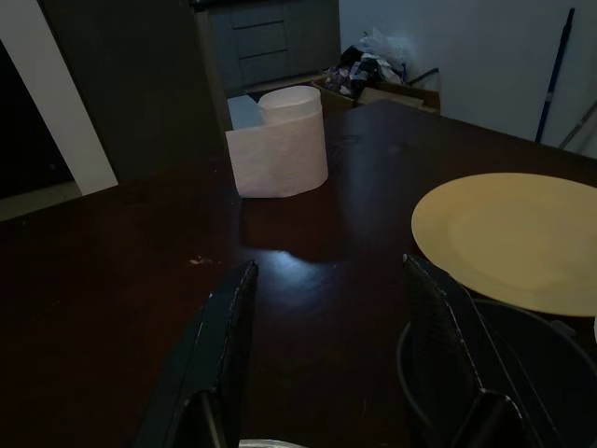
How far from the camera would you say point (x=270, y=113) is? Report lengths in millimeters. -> ~442 mm
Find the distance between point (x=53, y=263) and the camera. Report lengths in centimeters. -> ~41.5 cm
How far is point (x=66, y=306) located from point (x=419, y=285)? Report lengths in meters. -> ~0.365 m
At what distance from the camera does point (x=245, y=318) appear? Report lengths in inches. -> ~3.5 in
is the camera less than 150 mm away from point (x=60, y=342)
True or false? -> false
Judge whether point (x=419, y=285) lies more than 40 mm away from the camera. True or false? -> true
